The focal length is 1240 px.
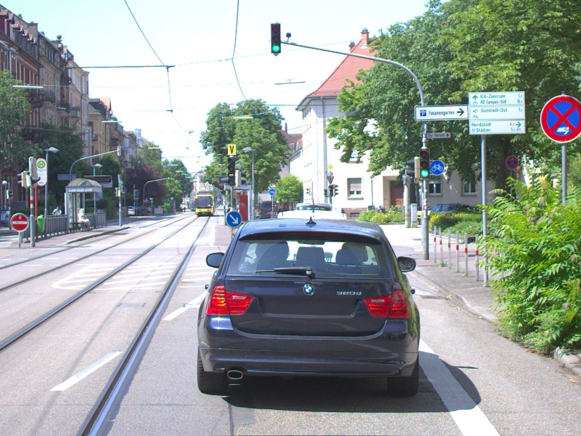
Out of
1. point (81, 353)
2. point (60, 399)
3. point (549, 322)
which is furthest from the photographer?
point (549, 322)

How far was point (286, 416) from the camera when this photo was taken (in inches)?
362

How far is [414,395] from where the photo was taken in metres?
9.52

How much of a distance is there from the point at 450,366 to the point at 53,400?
4233 mm

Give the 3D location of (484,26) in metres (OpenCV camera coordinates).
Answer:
(6.65, -6.49, 42.44)

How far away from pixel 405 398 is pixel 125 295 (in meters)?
11.9

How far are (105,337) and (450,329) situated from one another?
4684 mm

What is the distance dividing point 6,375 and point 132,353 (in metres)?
1.77

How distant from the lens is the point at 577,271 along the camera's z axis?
1349cm

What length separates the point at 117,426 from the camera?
332 inches

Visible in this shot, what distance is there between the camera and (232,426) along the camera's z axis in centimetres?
860

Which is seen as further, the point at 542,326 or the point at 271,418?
the point at 542,326

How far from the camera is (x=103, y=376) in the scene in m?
11.1

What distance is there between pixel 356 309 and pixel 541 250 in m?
5.85

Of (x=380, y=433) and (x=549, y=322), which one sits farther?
(x=549, y=322)

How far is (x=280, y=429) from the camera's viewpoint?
8.57m

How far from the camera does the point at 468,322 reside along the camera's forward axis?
57.7 ft

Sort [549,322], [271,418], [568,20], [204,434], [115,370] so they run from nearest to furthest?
1. [204,434]
2. [271,418]
3. [115,370]
4. [549,322]
5. [568,20]

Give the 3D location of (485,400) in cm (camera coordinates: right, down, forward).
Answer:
(158, 147, 1007)

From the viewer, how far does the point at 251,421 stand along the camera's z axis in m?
8.85

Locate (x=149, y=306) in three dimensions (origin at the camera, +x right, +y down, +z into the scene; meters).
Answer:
(-2.10, 1.32, 18.59)

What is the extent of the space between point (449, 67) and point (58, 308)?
35.2 m

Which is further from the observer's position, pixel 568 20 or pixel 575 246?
pixel 568 20
